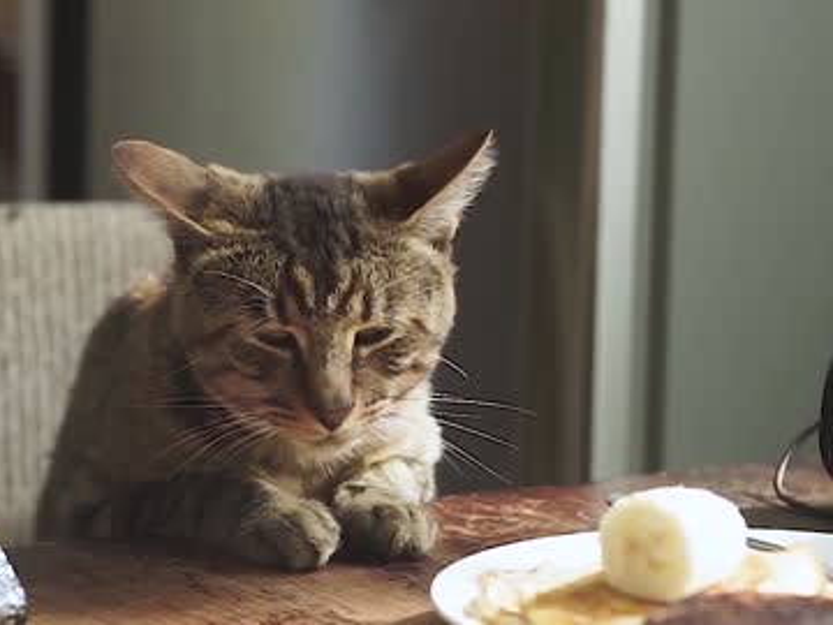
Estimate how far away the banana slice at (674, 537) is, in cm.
84.2
